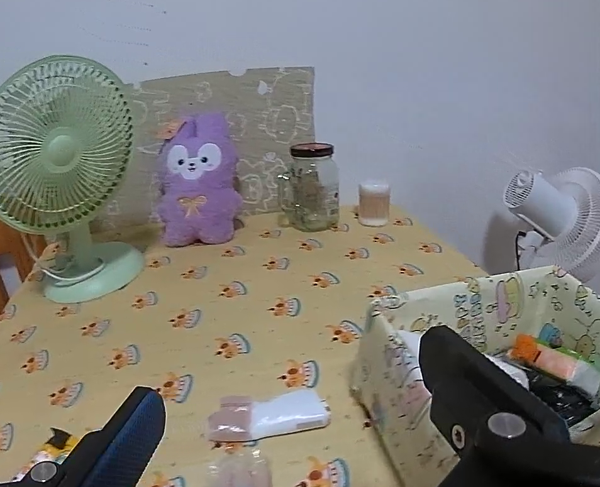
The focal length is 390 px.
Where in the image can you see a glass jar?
(314, 186)

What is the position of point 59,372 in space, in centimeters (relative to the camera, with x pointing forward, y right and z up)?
(34.3, -26.2, -13.1)

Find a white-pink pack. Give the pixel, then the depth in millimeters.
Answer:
(270, 413), 278 millimeters

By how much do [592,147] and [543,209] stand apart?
44.3cm

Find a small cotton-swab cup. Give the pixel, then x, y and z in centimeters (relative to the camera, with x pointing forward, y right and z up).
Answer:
(374, 202), at (66.3, 12.9, 7.2)

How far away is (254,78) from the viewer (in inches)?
25.94

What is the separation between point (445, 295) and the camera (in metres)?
0.273

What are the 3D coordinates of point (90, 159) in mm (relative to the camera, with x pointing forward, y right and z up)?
(411, -252, 105)

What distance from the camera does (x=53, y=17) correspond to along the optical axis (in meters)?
0.514

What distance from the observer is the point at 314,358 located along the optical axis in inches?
14.19

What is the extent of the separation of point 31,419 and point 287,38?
69.0 centimetres

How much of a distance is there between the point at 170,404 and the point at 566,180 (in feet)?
2.943

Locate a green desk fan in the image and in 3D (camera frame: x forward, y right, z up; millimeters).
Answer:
(56, 168), at (375, -277, 92)

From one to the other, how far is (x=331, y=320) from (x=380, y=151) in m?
0.457

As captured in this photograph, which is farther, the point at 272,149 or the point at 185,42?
the point at 272,149

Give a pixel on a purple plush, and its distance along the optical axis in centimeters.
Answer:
(198, 183), 60.4 centimeters

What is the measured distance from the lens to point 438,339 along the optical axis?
94mm

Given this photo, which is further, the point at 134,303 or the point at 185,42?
the point at 185,42

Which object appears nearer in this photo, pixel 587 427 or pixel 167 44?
pixel 587 427

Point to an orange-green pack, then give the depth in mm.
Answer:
(556,359), 237 mm

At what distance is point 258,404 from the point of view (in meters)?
0.286

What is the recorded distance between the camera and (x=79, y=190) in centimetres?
41.6

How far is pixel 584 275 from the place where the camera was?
0.647 meters
